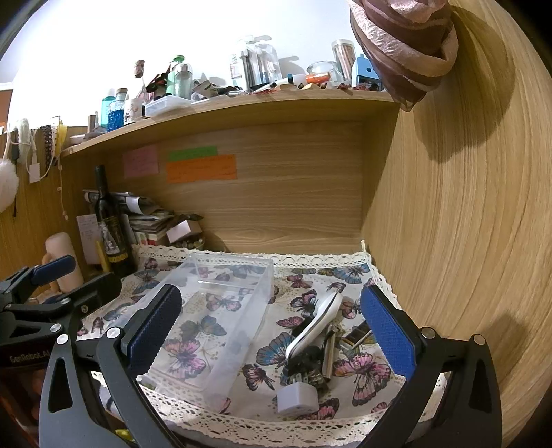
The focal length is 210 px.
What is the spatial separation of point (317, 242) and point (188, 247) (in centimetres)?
33.3

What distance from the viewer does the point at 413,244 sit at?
0.807 feet

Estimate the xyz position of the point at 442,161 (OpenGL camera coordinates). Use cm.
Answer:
(18.9, 7.4, -16.8)

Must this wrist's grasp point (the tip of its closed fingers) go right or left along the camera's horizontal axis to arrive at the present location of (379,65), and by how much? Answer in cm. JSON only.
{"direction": "right", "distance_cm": 9.1}

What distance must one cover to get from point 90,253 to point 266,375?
0.58 metres

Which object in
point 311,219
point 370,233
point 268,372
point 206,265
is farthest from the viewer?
point 311,219

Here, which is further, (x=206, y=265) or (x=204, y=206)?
(x=204, y=206)

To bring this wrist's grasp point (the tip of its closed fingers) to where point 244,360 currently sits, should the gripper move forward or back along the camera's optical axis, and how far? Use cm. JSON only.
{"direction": "forward", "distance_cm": 11.7}

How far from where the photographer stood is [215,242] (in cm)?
58.8

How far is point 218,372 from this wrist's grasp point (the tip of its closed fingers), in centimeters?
13.2

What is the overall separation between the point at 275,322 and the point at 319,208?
0.31 meters

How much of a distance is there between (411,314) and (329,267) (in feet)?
0.78

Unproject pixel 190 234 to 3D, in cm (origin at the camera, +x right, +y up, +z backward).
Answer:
(-20.8, -1.7, -53.1)

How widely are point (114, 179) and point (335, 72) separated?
0.70 meters

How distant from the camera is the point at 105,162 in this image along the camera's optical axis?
1.737 feet

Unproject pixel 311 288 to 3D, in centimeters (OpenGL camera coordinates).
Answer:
(8.1, -11.8, -40.5)

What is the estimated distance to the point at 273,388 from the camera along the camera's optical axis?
0.20m

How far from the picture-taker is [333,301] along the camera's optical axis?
1.015 ft

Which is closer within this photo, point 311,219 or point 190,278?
point 190,278

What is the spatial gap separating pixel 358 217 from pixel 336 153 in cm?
17.0

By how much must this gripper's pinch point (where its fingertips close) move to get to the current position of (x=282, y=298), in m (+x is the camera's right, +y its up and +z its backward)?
(0.022, -0.093, -0.252)

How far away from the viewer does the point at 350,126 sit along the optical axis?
0.45m

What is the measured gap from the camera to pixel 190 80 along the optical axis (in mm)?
367

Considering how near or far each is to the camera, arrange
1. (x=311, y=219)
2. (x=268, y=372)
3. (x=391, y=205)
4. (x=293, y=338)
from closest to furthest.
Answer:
(x=268, y=372) < (x=293, y=338) < (x=391, y=205) < (x=311, y=219)

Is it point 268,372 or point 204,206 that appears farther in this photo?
point 204,206

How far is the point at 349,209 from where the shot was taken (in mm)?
513

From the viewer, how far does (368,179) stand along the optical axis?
1.439 ft
